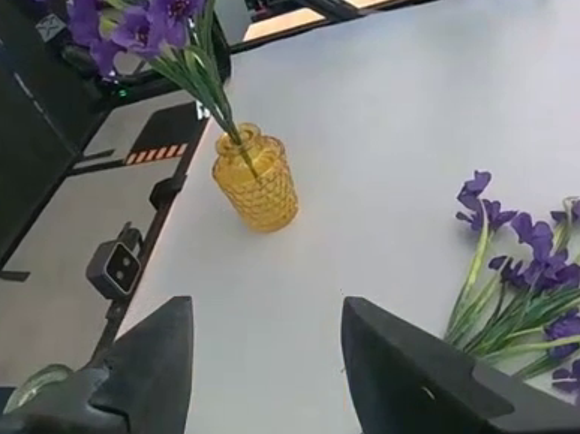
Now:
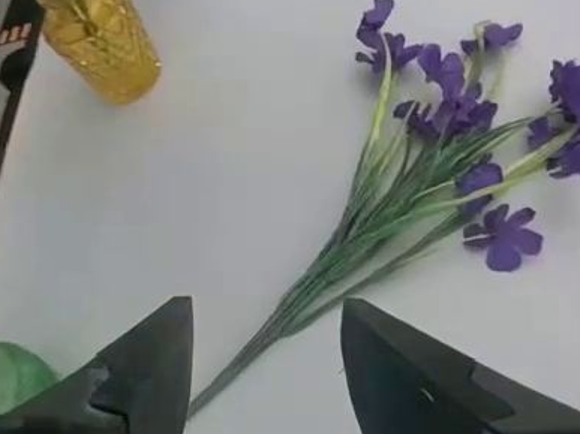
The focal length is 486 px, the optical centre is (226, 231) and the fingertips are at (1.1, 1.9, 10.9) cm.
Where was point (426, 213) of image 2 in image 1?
[517, 351]
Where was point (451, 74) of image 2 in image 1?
[541, 238]
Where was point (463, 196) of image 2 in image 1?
[552, 341]
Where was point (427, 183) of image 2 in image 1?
[518, 326]
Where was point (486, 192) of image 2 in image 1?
[573, 340]
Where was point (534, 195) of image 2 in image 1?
out of view
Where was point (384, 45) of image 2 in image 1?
[482, 209]
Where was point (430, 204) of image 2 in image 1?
[521, 344]
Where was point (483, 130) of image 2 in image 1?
[571, 288]
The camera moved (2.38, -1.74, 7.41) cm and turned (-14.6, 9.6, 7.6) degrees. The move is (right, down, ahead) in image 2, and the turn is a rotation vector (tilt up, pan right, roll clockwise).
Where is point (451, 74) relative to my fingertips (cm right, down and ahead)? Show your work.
Match in image 1: (541, 238)
Lens distortion: small, but the parallax is too slight for a reliable depth
Estimated depth: about 28.3 cm
Right of the camera: about 13.3 cm
Down from the camera: about -9.3 cm
Offset = (right, down, depth) - fingertips = (13.3, -9.3, 28.3) - (1.1, 1.9, 10.9) = (12.2, -11.2, 17.4) cm
Between the fingers? no
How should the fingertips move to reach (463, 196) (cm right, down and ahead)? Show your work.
Match in image 1: (552, 341)
Lens distortion: small, but the parallax is too slight for a reliable depth
Estimated depth: about 26.2 cm
Right of the camera = (x - centre x) * depth / focal length = (463 - 226) * 26.2 / 486 = 12.8 cm
Down from the camera = (y - centre y) * depth / focal length = (196 - 231) * 26.2 / 486 = -1.9 cm
Offset = (right, down, depth) - fingertips = (12.8, -1.9, 26.2) - (1.1, 1.9, 10.9) = (11.7, -3.8, 15.3) cm
Between the fingers? no
